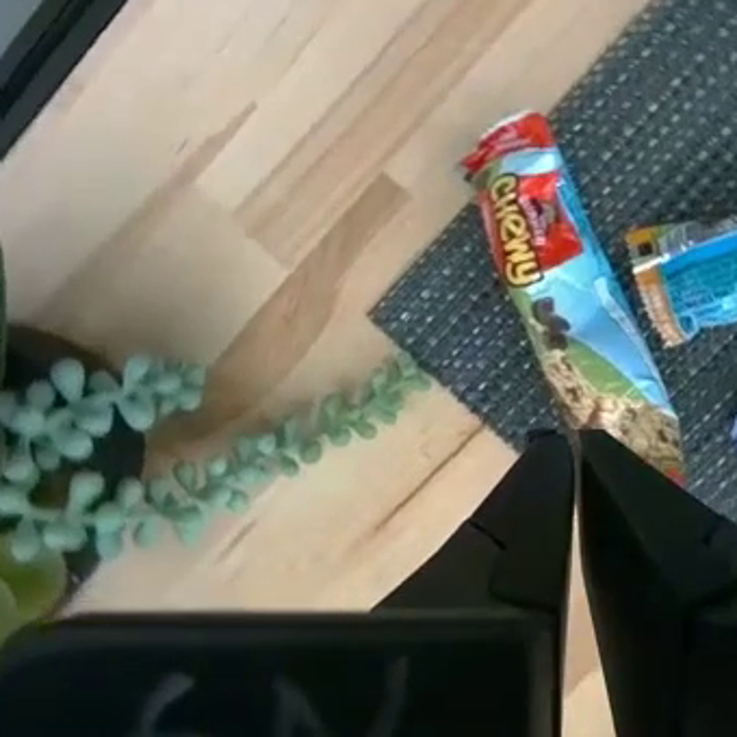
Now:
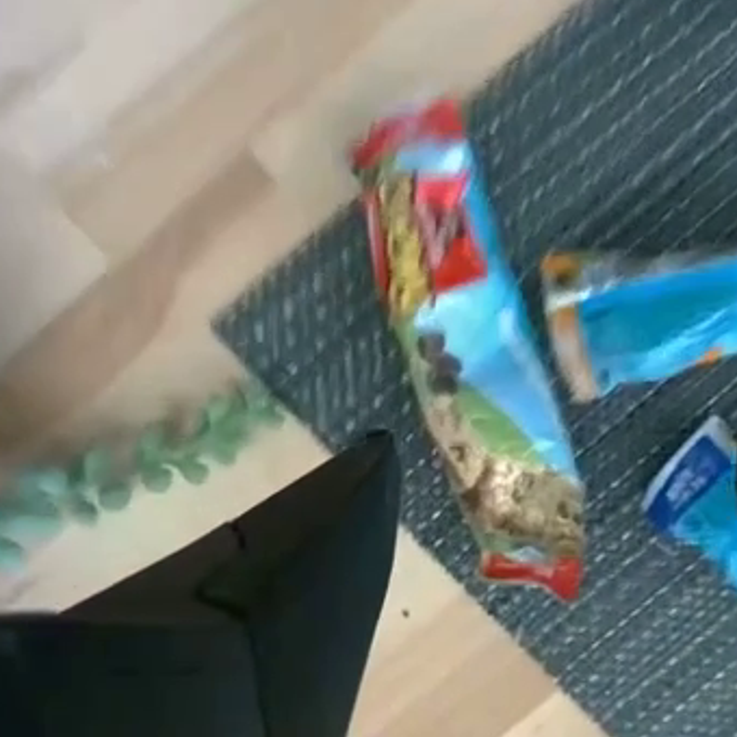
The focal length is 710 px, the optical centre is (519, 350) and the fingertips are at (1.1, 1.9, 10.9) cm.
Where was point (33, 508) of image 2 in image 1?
[253, 464]
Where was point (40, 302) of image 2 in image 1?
[239, 307]
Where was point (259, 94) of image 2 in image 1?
[388, 127]
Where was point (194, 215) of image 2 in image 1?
[347, 228]
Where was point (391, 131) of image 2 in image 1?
[495, 140]
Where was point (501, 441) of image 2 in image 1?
[606, 382]
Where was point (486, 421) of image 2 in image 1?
[593, 367]
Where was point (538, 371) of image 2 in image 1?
[633, 325]
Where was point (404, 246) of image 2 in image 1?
[514, 231]
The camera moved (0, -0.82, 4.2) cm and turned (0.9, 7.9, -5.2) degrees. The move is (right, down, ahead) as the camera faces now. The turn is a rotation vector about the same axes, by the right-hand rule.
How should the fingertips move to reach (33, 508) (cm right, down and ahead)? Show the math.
Match in image 1: (253, 464)
Lens distortion: small
Without the rotation = (253, 464) rotated by (-0.9, -7.9, 5.2) degrees = (123, 452)
Shift in x = 123 - 33 = 90 px
Pixels from centre = 123 - 519 = -396 px
Depth = (focal length * move right - pixels from centre * move ahead) / shift = (710 * 0 - (-396) * 4.2) / 90 = (0 - (-1663.2)) / 90 = 1663.2 / 90 = 18.5 cm
Right of the camera ≈ -12.9 cm
Down from the camera ≈ 4.2 cm
From the fingertips = (right, down, depth) - fingertips = (-12.9, 4.2, 18.5) - (1.1, 1.9, 10.9) = (-14.0, 2.3, 7.6) cm
Would closing now pinch that exact spot? no
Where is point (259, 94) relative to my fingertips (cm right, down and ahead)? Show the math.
Match in image 1: (388, 127)
Lens distortion: small
Without the rotation = (388, 127) rotated by (-0.9, -7.9, 5.2) degrees = (306, 116)
Shift in x = 306 - 259 = 47 px
Pixels from centre = 306 - 519 = -213 px
Depth = (focal length * move right - pixels from centre * move ahead) / shift = (710 * 0 - (-213) * 4.2) / 47 = (0 - (-894.6)) / 47 = 894.6 / 47 = 19.0 cm
Right of the camera = (x - centre x) * depth / focal length = (259 - 519) * 19.0 / 710 = -7.0 cm
Down from the camera = (y - centre y) * depth / focal length = (94 - 350) * 19.0 / 710 = -6.9 cm
From the fingertips = (right, down, depth) - fingertips = (-7.0, -6.9, 19.0) - (1.1, 1.9, 10.9) = (-8.1, -8.8, 8.1) cm
Would closing now pinch that exact spot? no
